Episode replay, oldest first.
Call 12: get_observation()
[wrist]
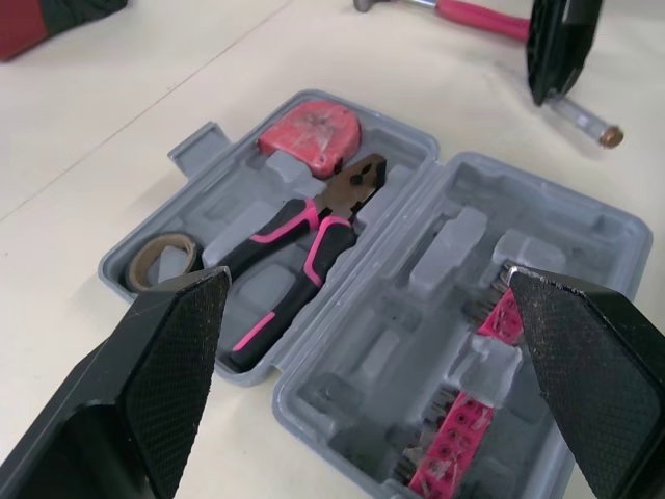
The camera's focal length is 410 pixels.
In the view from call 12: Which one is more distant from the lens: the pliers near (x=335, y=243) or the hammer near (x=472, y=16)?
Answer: the hammer
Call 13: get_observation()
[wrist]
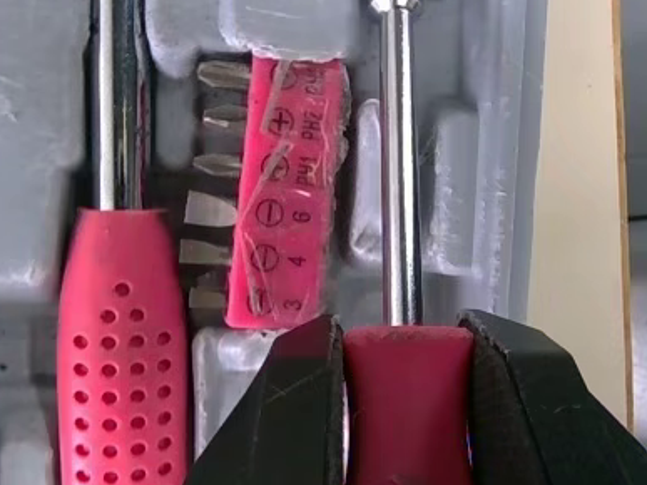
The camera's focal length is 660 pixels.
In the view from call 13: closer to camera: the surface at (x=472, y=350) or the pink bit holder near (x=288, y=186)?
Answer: the surface at (x=472, y=350)
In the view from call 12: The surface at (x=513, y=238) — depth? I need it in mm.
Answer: 226 millimetres
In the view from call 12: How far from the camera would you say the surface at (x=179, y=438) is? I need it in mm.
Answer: 72 millimetres
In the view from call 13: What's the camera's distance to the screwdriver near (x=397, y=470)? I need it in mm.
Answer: 78 millimetres
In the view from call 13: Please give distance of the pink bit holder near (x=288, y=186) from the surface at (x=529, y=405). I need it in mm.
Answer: 59 millimetres
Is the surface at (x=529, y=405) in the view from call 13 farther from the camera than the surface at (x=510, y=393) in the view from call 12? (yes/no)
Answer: no
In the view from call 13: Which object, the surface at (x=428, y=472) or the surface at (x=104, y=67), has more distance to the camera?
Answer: the surface at (x=104, y=67)
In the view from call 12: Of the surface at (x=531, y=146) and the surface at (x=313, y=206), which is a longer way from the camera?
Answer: the surface at (x=531, y=146)
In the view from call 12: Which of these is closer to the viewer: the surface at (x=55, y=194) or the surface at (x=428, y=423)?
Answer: the surface at (x=428, y=423)
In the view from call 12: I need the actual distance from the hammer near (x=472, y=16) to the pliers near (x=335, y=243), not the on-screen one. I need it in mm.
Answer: 287 millimetres
